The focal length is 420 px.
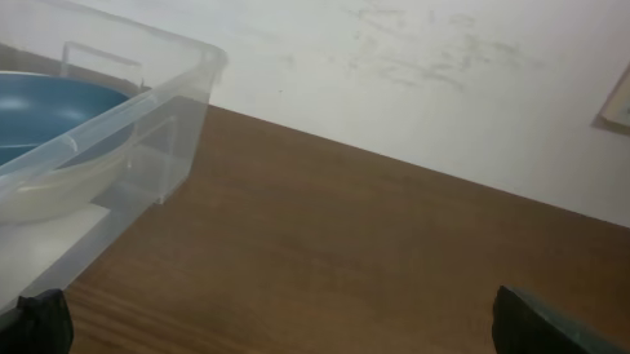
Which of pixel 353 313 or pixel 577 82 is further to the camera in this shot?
pixel 577 82

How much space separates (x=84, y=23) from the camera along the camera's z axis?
422 mm

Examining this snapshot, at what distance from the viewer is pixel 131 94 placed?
44.4 cm

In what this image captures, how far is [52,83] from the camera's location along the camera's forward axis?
1.337 feet

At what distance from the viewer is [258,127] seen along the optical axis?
602 millimetres

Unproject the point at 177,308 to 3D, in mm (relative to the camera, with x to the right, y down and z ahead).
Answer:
(-99, 95, 297)

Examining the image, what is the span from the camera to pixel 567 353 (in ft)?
0.25

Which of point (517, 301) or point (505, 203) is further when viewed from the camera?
point (505, 203)

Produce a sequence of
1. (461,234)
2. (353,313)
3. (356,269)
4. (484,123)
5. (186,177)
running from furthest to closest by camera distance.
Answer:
(484,123) → (461,234) → (186,177) → (356,269) → (353,313)

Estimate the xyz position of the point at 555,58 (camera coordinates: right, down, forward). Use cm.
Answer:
(31.0, -15.3, 56.6)

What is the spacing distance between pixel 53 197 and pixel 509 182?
0.60 metres

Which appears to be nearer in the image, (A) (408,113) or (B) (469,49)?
(B) (469,49)

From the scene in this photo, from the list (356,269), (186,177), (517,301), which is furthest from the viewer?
(186,177)

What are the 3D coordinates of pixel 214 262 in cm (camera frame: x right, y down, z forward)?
(-8.4, 7.2, 34.6)

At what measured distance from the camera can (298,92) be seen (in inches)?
24.33

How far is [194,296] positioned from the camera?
0.31 metres

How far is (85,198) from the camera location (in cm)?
32.3

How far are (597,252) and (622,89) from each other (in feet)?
0.68

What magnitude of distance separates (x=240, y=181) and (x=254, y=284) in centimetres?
15.4

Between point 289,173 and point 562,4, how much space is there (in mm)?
394

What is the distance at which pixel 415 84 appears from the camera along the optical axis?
1.971ft

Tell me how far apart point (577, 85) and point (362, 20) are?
29.5cm

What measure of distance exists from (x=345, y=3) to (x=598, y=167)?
0.42 metres
